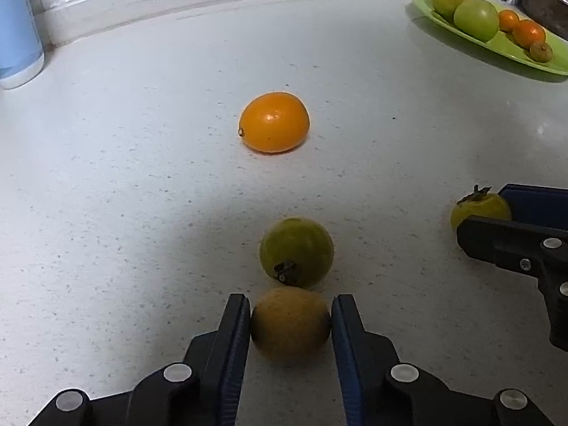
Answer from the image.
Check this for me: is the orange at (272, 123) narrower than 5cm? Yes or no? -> Yes
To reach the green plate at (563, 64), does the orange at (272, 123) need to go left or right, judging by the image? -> Right
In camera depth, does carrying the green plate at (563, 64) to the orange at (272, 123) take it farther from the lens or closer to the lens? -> Closer
